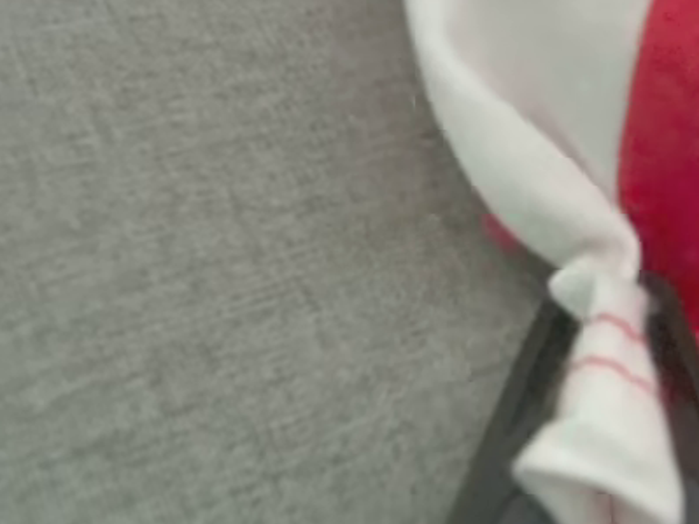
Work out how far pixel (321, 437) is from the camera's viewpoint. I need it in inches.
3.6
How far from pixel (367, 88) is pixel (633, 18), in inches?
1.9
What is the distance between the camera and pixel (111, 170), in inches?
4.3
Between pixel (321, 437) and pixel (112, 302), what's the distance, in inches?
1.1
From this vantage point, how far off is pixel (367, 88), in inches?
4.7
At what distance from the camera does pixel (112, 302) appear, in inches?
4.0
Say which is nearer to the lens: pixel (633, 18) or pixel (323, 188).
pixel (633, 18)
